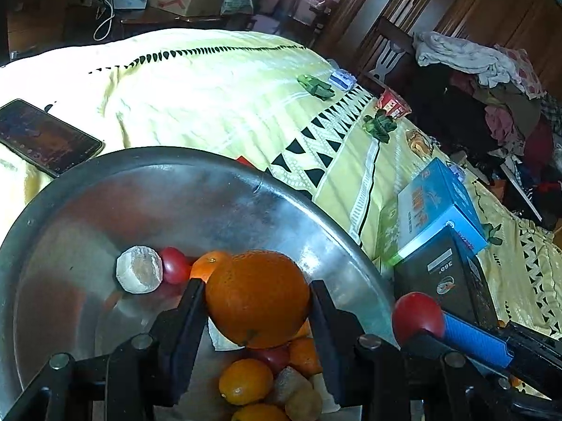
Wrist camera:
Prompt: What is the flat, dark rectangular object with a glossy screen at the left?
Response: A smartphone

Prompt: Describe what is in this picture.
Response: A black gripper holds an orange fruit above a metal bowl of small items, on a pale yellow patterned cloth with a phone, boxes and other clutter around it.

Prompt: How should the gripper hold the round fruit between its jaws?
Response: Gently but firmly, without squashing it

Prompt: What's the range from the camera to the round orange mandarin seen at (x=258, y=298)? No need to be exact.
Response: 10 cm

